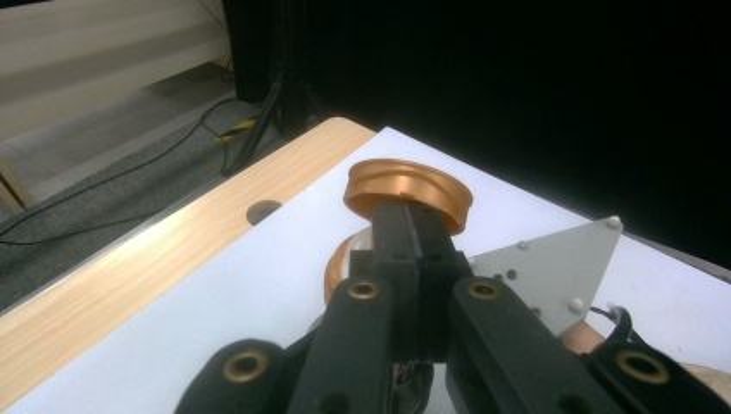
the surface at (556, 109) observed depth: 0.84 m.
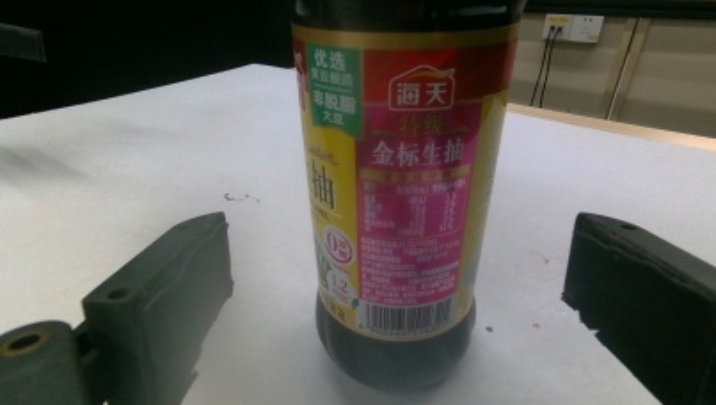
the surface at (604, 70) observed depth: 1.29 m.
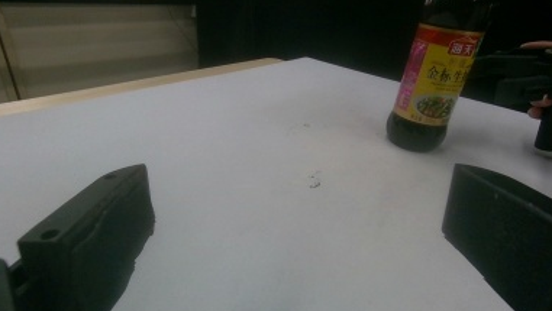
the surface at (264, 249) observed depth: 0.21 m.
